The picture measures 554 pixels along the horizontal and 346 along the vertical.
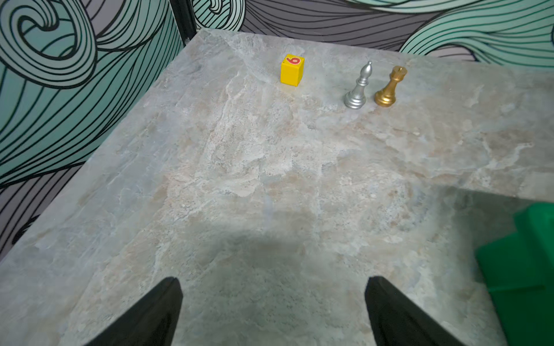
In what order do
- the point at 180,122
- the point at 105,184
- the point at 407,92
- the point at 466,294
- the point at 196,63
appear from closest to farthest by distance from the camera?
the point at 466,294 → the point at 105,184 → the point at 180,122 → the point at 407,92 → the point at 196,63

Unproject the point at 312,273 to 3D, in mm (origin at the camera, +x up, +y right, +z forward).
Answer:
(-77, 32, 161)

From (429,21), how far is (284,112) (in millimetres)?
330

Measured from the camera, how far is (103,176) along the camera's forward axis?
0.693ft

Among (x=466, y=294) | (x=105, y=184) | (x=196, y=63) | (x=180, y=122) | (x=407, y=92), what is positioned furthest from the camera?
(x=196, y=63)

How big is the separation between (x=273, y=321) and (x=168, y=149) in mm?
201

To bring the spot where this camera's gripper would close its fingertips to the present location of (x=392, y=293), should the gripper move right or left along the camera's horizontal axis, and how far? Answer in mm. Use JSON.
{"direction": "right", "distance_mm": 48}

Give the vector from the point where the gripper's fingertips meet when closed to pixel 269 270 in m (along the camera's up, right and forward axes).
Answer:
(-0.025, -0.004, 0.067)

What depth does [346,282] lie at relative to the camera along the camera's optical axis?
0.516 ft

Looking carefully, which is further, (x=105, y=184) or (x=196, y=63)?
(x=196, y=63)

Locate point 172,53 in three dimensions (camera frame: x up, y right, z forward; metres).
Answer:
(0.236, -0.213, 0.405)

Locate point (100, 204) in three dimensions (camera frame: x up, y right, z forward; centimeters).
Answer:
(-2.8, -17.3, 19.3)

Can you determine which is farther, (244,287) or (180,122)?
(180,122)

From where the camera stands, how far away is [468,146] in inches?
9.24

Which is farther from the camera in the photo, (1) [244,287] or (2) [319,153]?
(2) [319,153]

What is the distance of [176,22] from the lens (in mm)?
404

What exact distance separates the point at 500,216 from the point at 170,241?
31.3cm

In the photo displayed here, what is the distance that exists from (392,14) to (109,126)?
0.510 metres

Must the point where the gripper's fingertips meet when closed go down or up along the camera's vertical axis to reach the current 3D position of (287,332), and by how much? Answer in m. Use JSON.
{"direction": "down", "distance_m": 0.058}

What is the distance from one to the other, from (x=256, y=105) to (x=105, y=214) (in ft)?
0.676

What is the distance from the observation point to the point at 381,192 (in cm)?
20.0

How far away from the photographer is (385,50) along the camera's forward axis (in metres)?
0.359

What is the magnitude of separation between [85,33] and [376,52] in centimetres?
44.4

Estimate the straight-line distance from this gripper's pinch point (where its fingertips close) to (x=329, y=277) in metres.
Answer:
0.084

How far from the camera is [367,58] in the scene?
13.41 inches

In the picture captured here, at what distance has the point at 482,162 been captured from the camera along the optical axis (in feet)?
0.727

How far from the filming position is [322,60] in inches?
13.28
